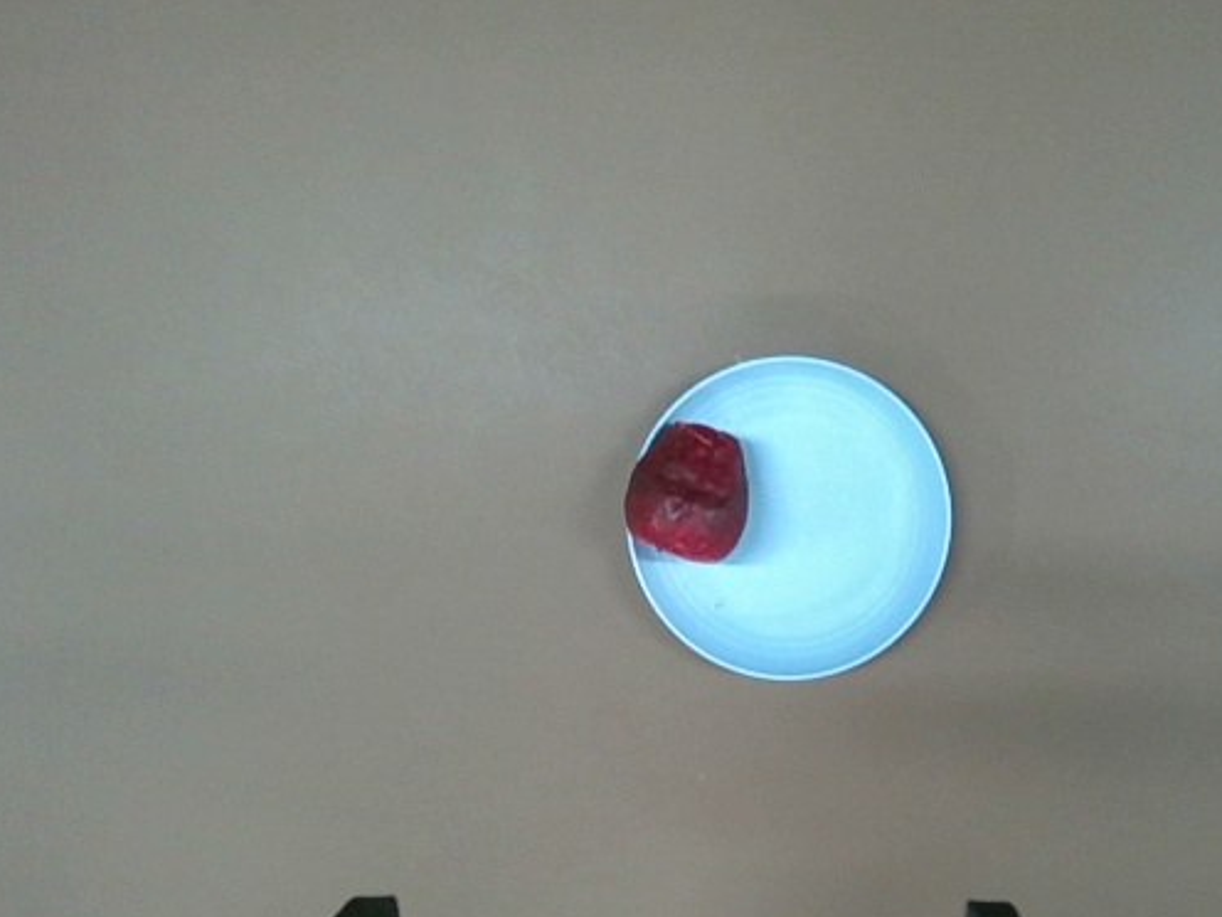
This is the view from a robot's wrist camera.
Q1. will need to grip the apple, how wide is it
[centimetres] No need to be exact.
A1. 7 cm

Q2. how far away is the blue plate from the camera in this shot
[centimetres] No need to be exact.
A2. 60 cm

